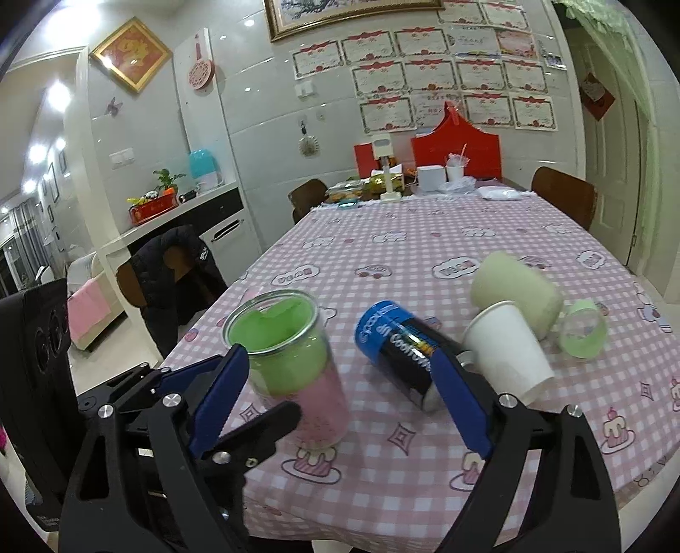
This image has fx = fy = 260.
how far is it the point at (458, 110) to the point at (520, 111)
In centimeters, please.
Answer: They're about 35.8 cm apart.
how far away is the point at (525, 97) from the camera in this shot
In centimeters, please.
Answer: Approximately 85.2 cm.
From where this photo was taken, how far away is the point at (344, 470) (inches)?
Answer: 7.0 in from the camera.
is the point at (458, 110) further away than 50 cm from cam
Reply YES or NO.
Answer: YES.
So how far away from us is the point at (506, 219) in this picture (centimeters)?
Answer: Looks like 55.0 cm.
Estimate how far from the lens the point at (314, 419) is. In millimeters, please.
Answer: Roughly 173 mm.
